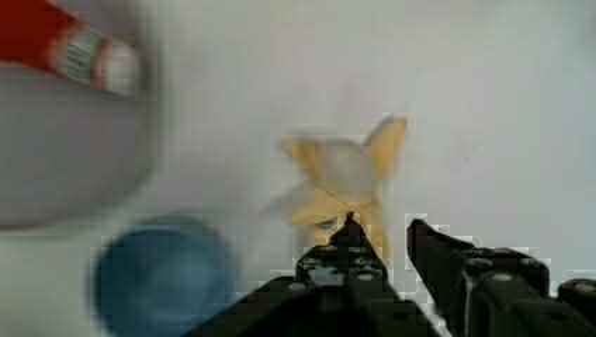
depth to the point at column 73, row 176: 337 mm
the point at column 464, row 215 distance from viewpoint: 330 mm
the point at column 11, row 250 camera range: 346 mm
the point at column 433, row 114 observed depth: 331 mm
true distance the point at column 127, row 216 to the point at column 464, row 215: 260 mm
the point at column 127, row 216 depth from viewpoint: 340 mm
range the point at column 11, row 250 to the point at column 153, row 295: 122 mm
